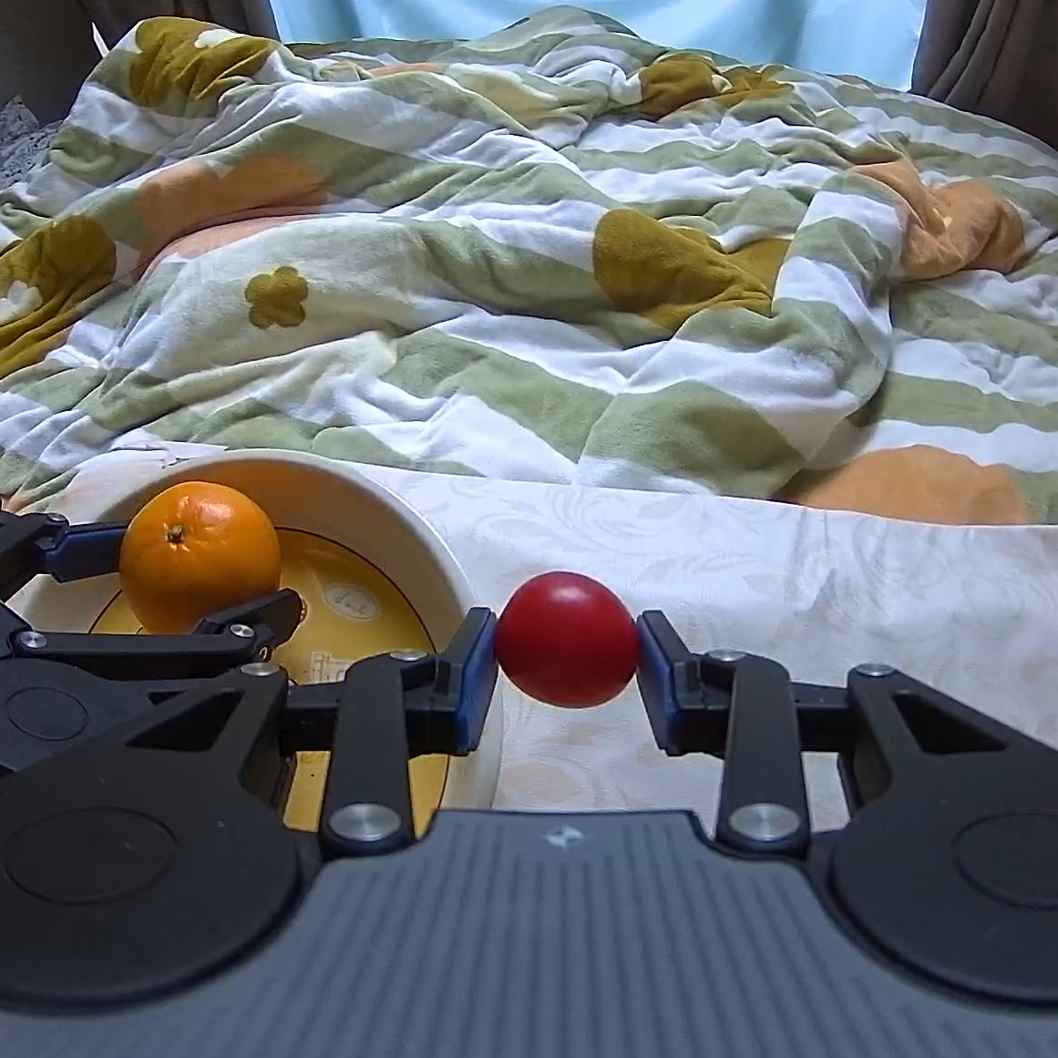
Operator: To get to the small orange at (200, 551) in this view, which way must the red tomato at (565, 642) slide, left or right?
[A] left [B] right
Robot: A
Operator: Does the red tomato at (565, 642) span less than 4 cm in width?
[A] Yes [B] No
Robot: A
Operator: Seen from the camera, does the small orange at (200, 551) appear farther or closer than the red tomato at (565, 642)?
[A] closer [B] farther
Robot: B
